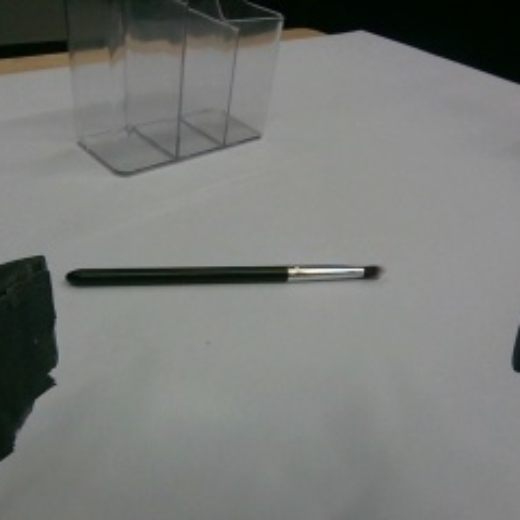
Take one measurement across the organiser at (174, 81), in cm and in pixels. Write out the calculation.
Physical size: about 13.2 cm
Edges: (72, 87), (269, 87)
Size in pixels = 269 - 72 = 197 px
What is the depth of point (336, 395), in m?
0.18
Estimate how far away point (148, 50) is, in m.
0.25
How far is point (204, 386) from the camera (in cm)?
18.0
